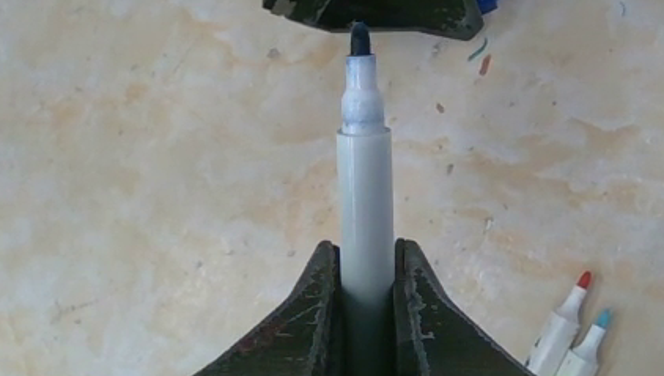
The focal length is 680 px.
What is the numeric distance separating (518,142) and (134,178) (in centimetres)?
20.1

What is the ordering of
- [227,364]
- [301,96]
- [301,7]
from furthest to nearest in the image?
[301,96] → [301,7] → [227,364]

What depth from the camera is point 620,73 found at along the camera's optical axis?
0.273m

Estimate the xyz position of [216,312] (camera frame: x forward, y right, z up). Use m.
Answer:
(0.334, -0.054, -0.059)

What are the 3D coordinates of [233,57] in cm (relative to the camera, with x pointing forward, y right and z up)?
(35.5, -5.0, 6.8)

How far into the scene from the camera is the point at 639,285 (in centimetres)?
25.8

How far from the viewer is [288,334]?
93 millimetres

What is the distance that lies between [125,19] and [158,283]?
0.494ft

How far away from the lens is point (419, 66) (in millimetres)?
311

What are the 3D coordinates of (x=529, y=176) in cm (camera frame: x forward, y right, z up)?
(28.2, 8.4, 0.5)

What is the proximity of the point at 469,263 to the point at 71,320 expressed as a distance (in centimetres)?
21.3

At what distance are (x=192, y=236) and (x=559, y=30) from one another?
0.201m

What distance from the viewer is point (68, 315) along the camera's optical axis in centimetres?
37.1

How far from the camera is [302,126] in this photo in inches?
13.04

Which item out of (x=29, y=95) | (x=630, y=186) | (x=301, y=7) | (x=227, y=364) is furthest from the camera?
(x=29, y=95)

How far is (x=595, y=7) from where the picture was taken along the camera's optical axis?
28.2 centimetres

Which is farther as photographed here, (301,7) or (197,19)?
(197,19)

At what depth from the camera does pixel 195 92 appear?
0.361m

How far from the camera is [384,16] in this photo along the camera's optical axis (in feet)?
0.890

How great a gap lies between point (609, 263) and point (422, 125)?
0.100 meters

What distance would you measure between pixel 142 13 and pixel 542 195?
0.242 meters

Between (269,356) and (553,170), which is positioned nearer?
(269,356)

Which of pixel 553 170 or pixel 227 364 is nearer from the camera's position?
pixel 227 364
